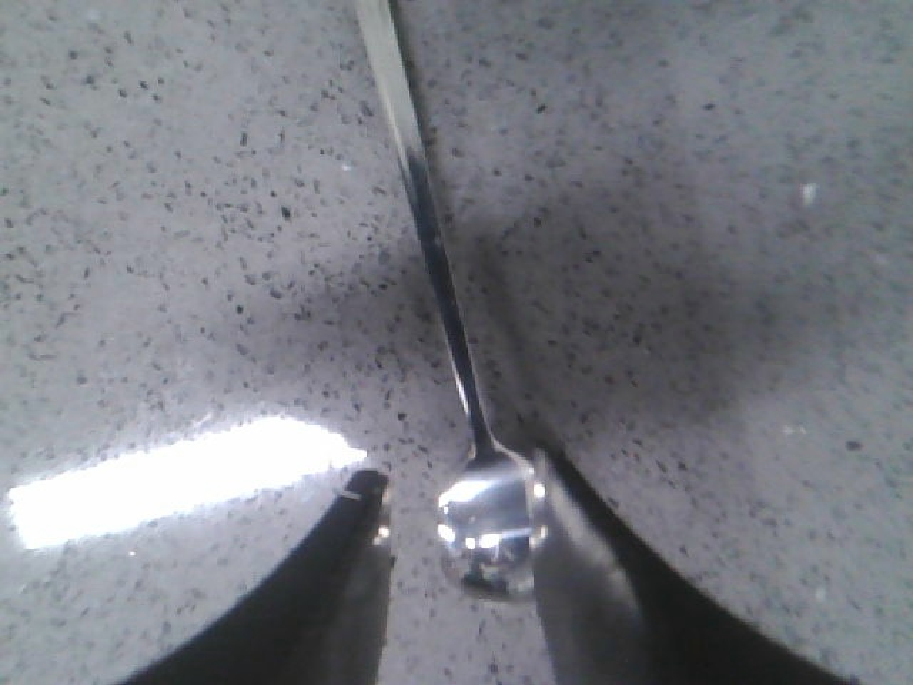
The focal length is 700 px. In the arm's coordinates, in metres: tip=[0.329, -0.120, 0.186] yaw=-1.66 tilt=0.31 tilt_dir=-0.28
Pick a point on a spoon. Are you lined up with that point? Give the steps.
Spoon: at (487, 535)
Spot straight below the gripper: (451, 429)
Gap right in the image ~ 0.009 m
Gap up in the image ~ -0.029 m
Image right, in the arm's axes = (cos(yaw), sin(yaw)) = (cos(-1.66), sin(-1.66)) = (-0.089, -0.996)
Image up, in the arm's axes = (-sin(yaw), cos(yaw)) = (0.996, -0.089)
Move = gap right * image right + gap up * image up = 0.009 * (-0.089, -0.996) + (-0.029) * (0.996, -0.089) = (-0.030, -0.006) m
Target = tip + move = (0.329, -0.120) + (-0.030, -0.006) = (0.299, -0.126) m
Length of the move = sqrt((-0.030)**2 + (-0.006)**2) = 0.031 m
Lined up (within 0.02 m)? 0.031 >= 0.02, so no
